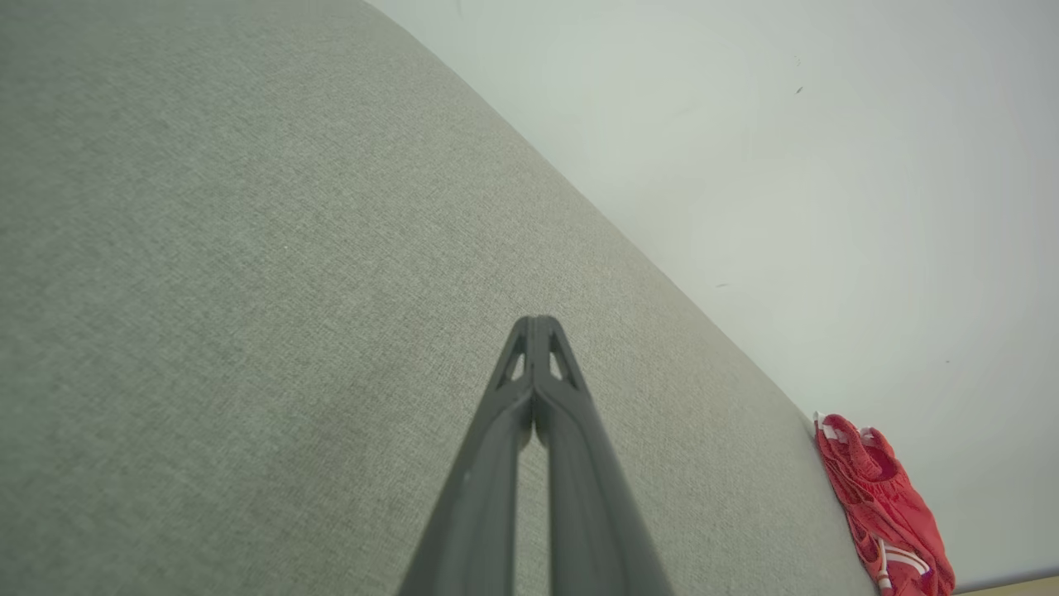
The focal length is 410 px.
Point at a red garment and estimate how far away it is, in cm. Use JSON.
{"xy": [888, 514], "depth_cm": 37.9}
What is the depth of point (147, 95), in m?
0.169
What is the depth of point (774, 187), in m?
0.553
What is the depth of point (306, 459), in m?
0.139
